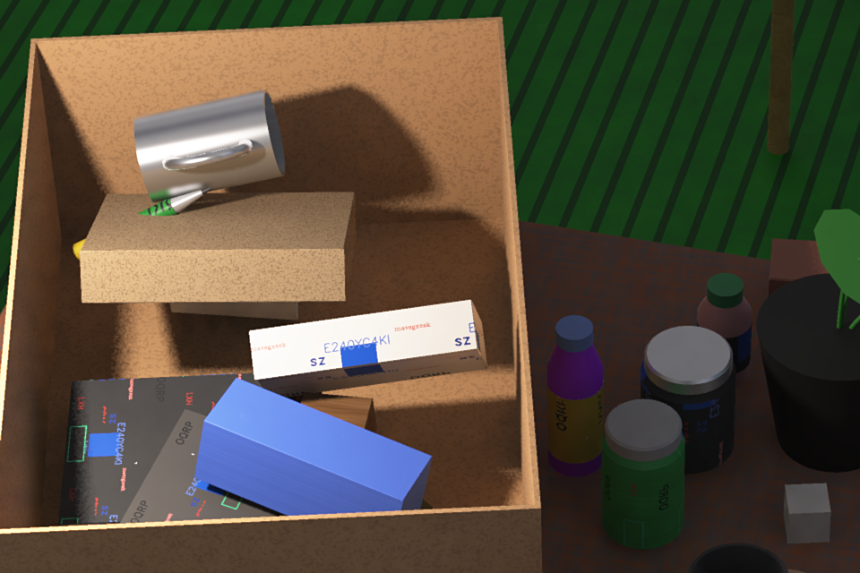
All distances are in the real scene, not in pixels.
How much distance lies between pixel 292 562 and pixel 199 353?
47.5 centimetres

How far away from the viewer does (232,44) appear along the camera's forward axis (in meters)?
3.029

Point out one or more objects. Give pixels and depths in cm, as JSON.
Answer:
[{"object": "jar", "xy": [694, 390], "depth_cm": 284.5}, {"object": "box", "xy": [369, 349], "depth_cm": 276.7}]

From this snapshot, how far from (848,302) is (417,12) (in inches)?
80.84

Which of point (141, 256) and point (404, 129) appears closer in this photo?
point (141, 256)

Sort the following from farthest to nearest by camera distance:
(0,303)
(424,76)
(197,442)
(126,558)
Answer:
1. (0,303)
2. (424,76)
3. (197,442)
4. (126,558)

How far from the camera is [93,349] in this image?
3046mm

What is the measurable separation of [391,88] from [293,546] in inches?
23.74

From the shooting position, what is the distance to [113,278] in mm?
2841

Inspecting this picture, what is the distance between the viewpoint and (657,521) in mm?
2818

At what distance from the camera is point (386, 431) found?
9.694 feet

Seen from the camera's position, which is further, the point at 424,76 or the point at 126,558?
the point at 424,76

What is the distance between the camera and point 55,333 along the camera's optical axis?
3064mm

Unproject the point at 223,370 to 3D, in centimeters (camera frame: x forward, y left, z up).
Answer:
(302.0, 17.5, -7.1)

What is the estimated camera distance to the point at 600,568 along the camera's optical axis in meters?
2.830

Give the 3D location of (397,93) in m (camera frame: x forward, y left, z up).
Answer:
(3.069, 0.028, 0.166)

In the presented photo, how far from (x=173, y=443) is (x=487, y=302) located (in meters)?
0.395

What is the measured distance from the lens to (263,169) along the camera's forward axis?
9.604 feet
